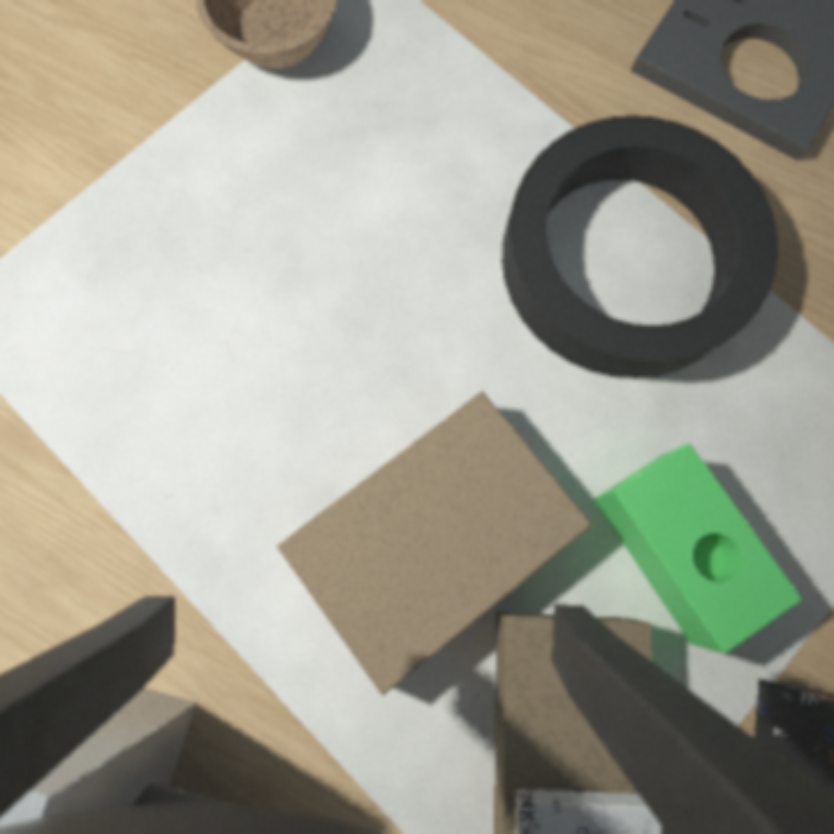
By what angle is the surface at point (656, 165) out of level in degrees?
90
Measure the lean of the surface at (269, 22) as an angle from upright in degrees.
90
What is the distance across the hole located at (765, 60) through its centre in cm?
3.9
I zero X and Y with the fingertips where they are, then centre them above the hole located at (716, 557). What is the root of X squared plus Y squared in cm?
11.7
